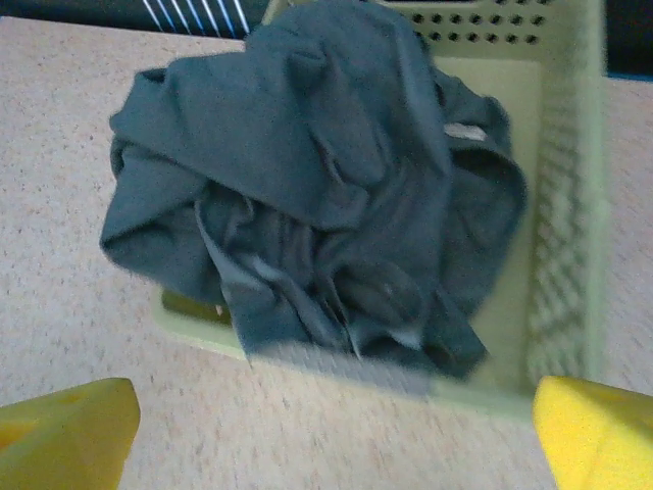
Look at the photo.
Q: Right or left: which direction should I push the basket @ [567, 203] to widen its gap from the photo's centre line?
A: right
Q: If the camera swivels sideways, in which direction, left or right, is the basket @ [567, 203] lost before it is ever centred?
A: left
